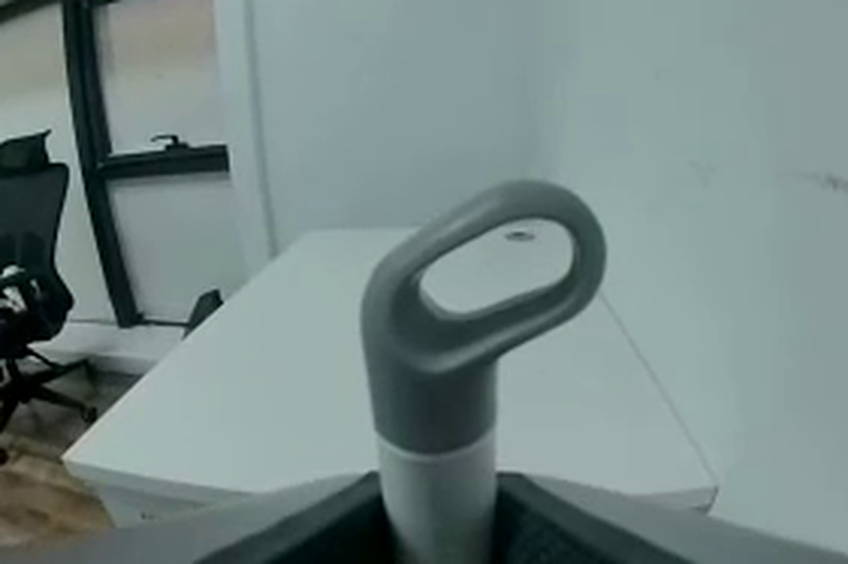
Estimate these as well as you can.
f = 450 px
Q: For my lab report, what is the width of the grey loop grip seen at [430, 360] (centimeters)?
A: 2.7 cm.
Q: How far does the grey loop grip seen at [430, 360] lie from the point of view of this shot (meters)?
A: 0.075 m.
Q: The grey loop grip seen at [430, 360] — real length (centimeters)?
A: 5.4 cm.
